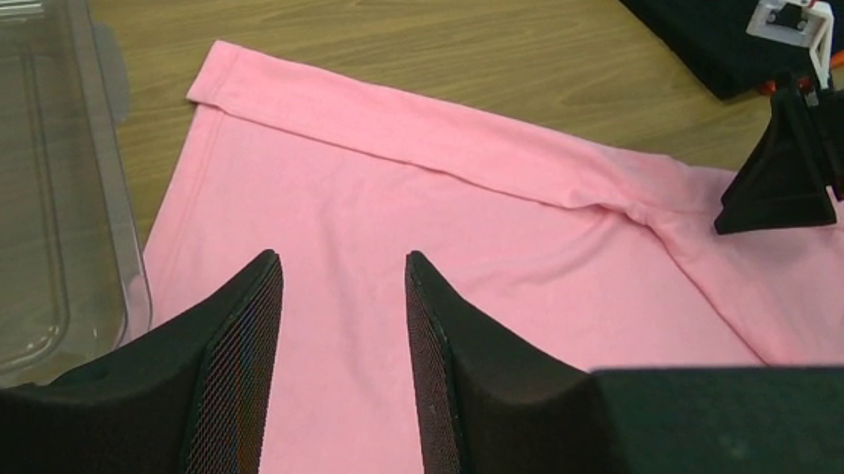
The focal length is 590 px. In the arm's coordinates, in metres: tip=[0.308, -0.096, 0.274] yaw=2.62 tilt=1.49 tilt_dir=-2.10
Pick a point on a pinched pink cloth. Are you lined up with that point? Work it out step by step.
Pinched pink cloth: at (580, 242)
Spot straight below the gripper: (298, 456)
Offset right in the picture ≈ 0.219 m
Offset up in the picture ≈ 0.167 m
Picture right, in the arm's axes = (cos(yaw), sin(yaw)) = (cos(2.62), sin(2.62)) = (-0.867, 0.498)
Picture up, in the arm's axes = (-sin(yaw), cos(yaw)) = (-0.498, -0.867)
Move = offset right × picture right + offset up × picture up = 0.219 × (-0.867, 0.498) + 0.167 × (-0.498, -0.867) = (-0.273, -0.036) m
New position = tip + move = (0.308, -0.096) + (-0.273, -0.036) = (0.035, -0.132) m
Distance to move = √((-0.273)² + (-0.036)²) = 0.275 m
Lined up (within 0.02 m)? 0.275 ≥ 0.02, so no
